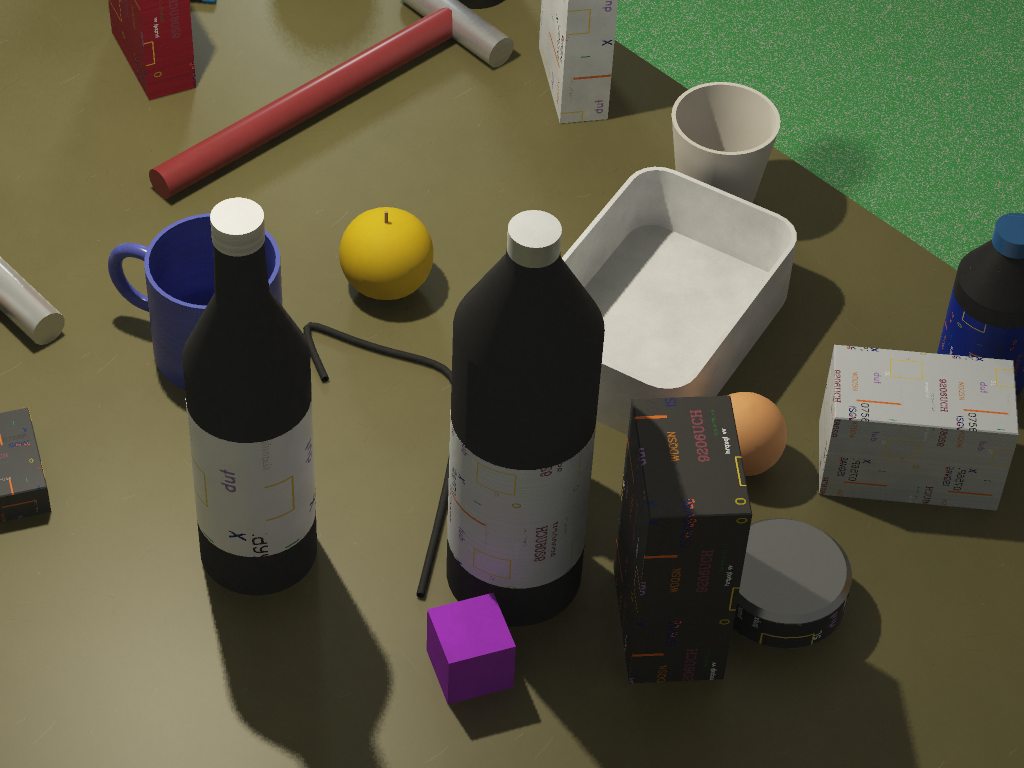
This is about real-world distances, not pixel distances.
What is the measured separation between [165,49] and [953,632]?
2.433 feet

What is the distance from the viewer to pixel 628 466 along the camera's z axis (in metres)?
1.491

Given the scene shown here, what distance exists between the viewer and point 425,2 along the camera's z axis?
1935mm

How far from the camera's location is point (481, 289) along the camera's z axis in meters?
1.387

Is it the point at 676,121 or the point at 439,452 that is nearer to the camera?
the point at 439,452

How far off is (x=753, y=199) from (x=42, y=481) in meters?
0.568

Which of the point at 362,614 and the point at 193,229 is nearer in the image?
the point at 362,614

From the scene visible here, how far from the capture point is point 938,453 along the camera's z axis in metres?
1.593

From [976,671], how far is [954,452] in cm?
14.6

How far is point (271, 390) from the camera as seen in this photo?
142.5 centimetres

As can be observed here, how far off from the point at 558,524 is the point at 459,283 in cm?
31.9

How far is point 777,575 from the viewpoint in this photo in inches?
60.77

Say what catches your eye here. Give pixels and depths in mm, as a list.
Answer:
- bottle (250, 419): 1435 mm

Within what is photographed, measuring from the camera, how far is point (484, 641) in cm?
149.1

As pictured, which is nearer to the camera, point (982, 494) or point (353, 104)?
point (982, 494)

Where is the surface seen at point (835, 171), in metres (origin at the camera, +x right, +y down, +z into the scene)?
(0.367, -0.241, 2.763)

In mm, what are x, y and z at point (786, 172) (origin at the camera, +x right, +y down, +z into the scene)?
(208, -161, 1848)

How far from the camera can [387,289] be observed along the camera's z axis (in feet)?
5.608
